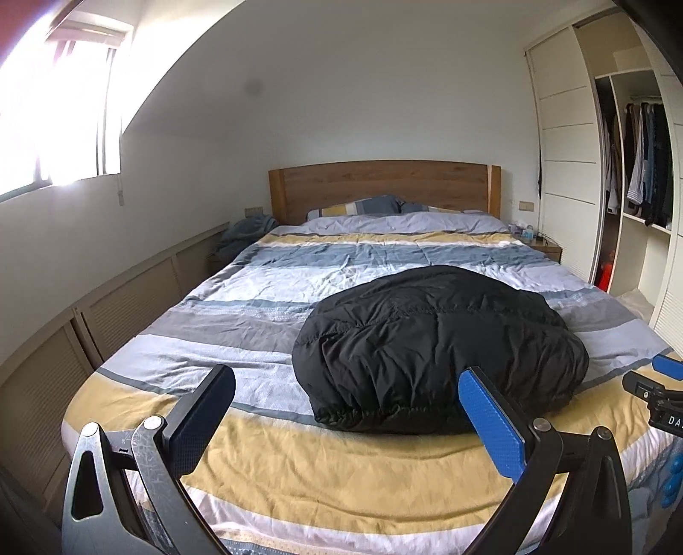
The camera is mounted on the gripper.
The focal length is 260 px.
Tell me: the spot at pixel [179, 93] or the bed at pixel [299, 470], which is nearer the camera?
the bed at pixel [299, 470]
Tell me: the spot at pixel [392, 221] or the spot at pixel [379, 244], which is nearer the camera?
the spot at pixel [379, 244]
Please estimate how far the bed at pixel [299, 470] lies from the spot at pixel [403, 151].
2.03 m
